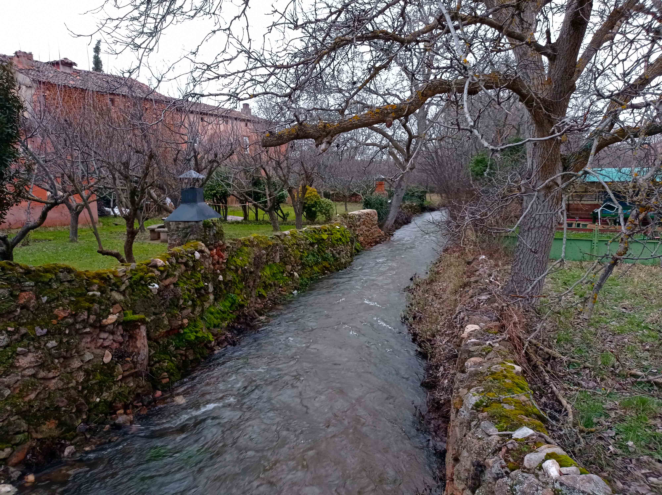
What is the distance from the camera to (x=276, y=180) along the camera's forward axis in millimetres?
17938

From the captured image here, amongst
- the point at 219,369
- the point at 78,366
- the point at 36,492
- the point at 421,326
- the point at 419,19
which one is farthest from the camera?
the point at 419,19

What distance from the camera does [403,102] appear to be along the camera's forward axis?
4355 mm

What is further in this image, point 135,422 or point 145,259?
point 145,259

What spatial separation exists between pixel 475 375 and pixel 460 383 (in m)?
0.29

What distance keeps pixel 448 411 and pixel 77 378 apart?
164 inches

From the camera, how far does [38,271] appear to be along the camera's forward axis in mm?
4031

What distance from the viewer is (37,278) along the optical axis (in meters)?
3.99

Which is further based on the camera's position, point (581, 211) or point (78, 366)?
point (581, 211)

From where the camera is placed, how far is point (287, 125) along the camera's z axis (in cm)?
517

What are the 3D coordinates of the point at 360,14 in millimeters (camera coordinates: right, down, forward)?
(344, -2726, 4383)

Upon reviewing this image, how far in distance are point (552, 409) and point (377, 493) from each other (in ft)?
5.64

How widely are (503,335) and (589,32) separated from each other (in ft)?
15.2

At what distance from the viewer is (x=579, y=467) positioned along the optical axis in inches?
81.0

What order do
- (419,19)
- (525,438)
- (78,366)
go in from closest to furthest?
1. (525,438)
2. (78,366)
3. (419,19)

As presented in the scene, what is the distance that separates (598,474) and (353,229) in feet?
41.1

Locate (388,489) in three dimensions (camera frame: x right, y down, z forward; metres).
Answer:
(0.52, 2.18, 3.37)

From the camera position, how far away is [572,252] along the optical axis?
30.3ft

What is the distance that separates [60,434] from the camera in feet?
12.6

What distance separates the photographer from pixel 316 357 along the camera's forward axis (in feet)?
19.3

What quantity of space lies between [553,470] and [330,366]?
3.82 meters

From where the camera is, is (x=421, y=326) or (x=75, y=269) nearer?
(x=75, y=269)

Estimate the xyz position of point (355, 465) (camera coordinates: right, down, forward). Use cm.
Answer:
(23, 213, 365)
